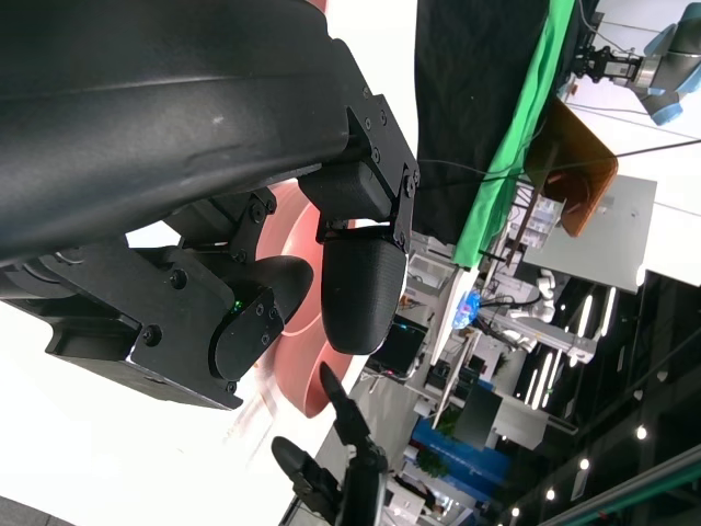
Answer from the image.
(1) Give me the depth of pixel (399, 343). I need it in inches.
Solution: 119.5 in
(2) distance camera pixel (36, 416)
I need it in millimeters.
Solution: 216 mm
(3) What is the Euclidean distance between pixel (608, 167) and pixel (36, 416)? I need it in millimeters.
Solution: 1137 mm
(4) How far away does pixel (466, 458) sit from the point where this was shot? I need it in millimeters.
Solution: 5070 mm
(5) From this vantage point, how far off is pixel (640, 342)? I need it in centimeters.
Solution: 411.5 cm
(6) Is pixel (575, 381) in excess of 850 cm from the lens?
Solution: No
